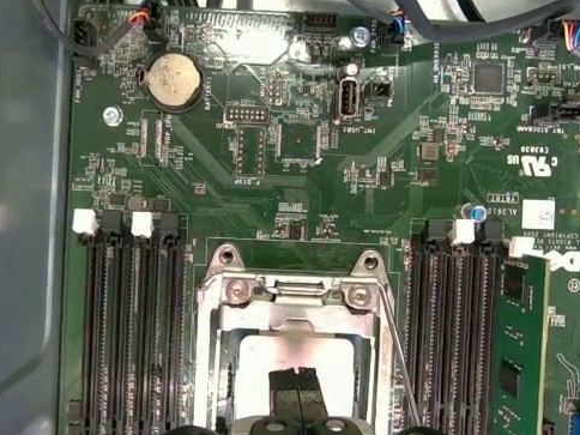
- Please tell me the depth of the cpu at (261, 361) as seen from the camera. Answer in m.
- Looks like 0.178 m.
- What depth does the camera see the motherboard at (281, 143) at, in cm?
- It's roughly 18.4 cm from the lens.
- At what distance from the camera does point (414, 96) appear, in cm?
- Its depth is about 18.6 cm.
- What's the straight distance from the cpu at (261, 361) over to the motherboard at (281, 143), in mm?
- Roughly 82 mm.
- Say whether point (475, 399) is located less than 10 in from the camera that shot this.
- Yes.
